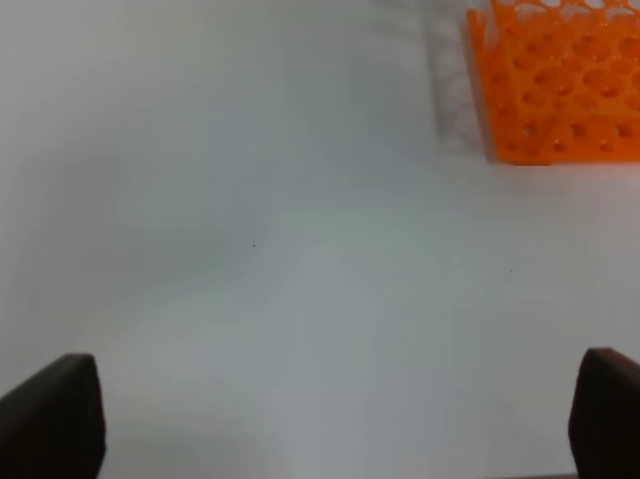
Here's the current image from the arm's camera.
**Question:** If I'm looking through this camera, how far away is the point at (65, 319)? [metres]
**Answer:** 0.367 m

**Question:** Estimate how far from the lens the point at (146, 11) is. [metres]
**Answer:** 0.522 m

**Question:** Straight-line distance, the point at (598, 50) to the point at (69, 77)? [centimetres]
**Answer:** 38.4 cm

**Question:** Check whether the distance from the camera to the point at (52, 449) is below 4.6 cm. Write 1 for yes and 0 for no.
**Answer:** 0

